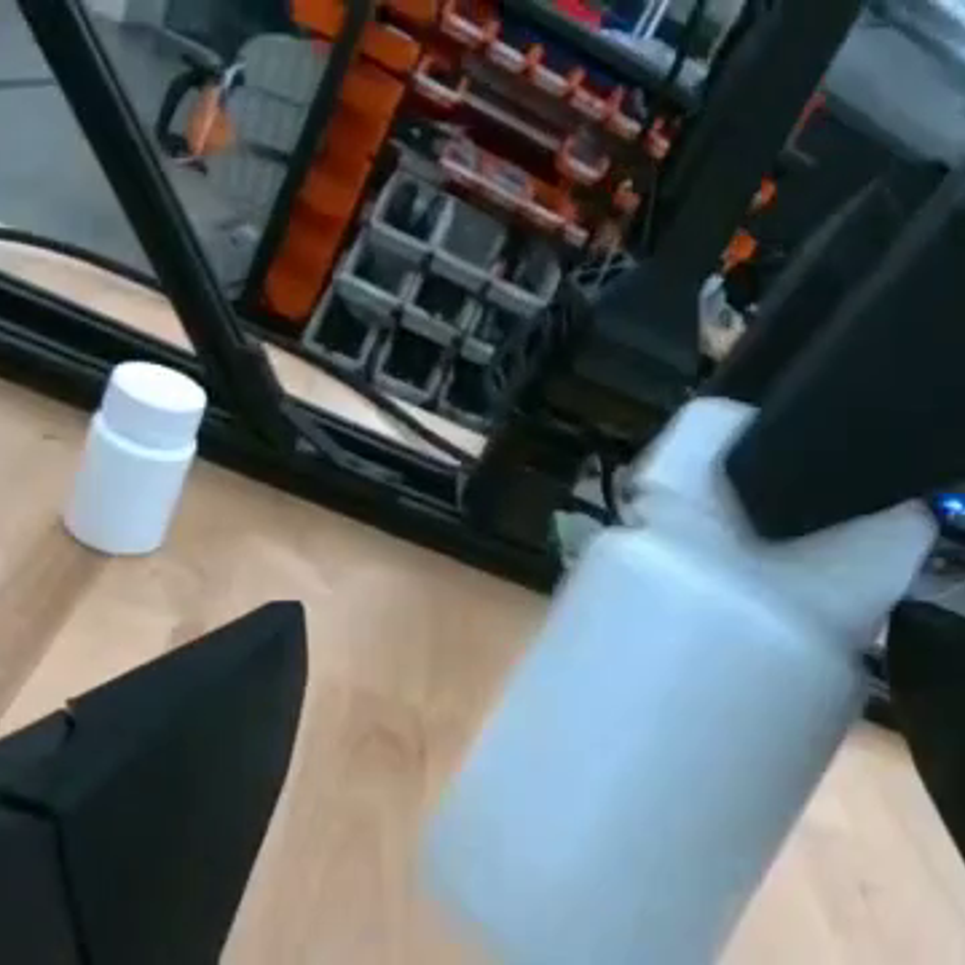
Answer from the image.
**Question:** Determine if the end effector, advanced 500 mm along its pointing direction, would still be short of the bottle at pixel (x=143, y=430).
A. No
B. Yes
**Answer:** A

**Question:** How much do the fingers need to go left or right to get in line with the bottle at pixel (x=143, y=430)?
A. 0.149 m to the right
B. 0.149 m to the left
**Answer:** B

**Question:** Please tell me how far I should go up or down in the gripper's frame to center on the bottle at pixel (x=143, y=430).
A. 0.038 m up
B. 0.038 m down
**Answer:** B

